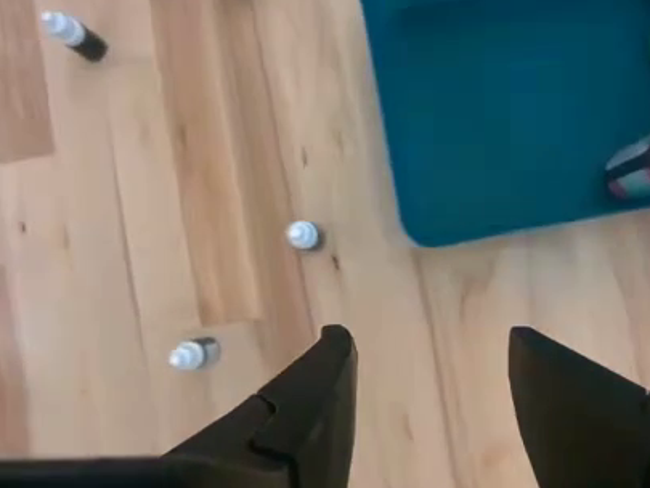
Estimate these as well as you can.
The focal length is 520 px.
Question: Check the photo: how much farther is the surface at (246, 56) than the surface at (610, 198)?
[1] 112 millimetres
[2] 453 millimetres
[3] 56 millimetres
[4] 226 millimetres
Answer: 3

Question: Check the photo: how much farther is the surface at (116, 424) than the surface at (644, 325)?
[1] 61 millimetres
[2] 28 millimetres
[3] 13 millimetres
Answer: 1

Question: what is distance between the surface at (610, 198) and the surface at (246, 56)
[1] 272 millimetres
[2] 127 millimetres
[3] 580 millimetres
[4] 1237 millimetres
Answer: 1

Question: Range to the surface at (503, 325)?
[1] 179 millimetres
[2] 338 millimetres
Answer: 2

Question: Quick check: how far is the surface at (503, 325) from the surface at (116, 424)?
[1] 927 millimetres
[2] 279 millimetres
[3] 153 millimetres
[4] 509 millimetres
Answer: 2

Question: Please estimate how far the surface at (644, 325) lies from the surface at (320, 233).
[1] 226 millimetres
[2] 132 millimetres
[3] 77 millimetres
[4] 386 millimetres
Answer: 1

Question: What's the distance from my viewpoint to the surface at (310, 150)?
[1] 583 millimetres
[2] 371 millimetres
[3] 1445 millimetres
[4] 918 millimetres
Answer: 2

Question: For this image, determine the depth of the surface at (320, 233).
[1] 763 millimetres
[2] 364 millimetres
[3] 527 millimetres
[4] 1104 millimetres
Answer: 2

